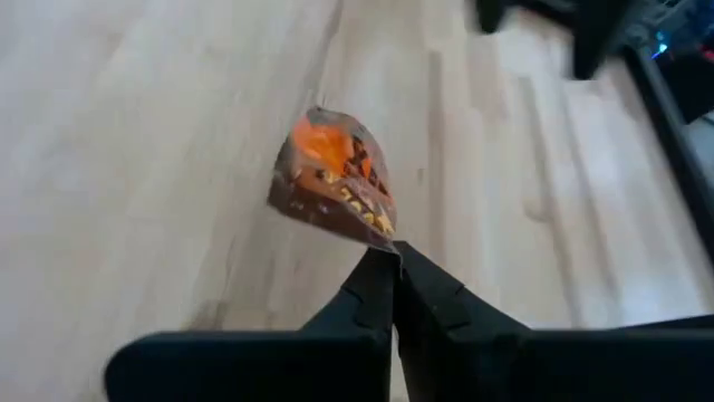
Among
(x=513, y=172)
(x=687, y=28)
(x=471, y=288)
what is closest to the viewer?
(x=471, y=288)

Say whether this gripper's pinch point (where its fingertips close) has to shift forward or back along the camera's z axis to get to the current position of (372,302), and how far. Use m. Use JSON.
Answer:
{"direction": "back", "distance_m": 0.040}

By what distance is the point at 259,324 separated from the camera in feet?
0.597

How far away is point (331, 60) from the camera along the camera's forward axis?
0.286 meters

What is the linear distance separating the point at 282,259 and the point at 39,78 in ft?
0.542

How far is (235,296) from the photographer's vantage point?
0.184m

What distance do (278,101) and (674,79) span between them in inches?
106.99

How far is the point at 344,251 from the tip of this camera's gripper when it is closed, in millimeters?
110

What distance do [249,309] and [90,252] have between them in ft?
0.257

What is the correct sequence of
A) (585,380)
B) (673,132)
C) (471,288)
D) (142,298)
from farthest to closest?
1. (673,132)
2. (471,288)
3. (142,298)
4. (585,380)

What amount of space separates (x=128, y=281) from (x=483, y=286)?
208mm

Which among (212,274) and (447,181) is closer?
(212,274)

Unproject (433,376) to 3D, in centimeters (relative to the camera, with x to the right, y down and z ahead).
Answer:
(1.5, 3.4, 6.8)

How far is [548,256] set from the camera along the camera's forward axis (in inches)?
10.96

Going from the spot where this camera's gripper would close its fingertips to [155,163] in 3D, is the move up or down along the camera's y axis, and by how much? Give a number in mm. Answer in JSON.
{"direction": "up", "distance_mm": 37}

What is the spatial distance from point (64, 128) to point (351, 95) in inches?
7.07

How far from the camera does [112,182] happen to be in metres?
0.186

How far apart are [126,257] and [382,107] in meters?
0.197

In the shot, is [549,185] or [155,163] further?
[549,185]

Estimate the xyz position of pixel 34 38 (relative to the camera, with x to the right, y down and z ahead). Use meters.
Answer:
(-0.183, -0.090, 0.205)

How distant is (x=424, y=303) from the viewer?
7.1 cm

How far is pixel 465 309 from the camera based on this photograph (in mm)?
66

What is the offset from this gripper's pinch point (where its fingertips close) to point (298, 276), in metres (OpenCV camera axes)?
(-0.043, 0.025, 0.091)

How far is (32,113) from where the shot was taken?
0.611ft

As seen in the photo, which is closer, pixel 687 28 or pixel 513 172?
pixel 513 172

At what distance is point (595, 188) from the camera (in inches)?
13.46

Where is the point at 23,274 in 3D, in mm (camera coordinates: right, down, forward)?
(-144, 33, 156)
